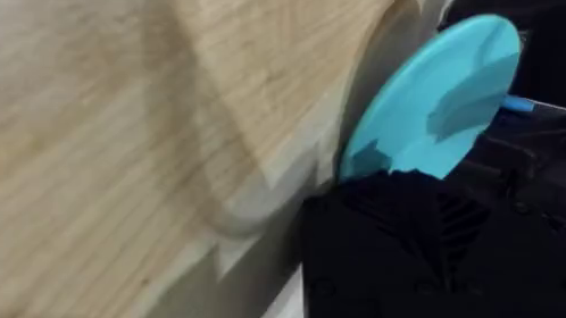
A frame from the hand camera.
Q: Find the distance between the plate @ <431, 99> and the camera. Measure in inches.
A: 7.2 inches
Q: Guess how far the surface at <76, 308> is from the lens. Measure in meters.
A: 0.076 meters
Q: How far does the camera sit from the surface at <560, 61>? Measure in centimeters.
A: 183.6 centimeters
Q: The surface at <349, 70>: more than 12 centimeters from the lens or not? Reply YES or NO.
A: YES
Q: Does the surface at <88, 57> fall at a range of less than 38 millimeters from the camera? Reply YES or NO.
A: NO
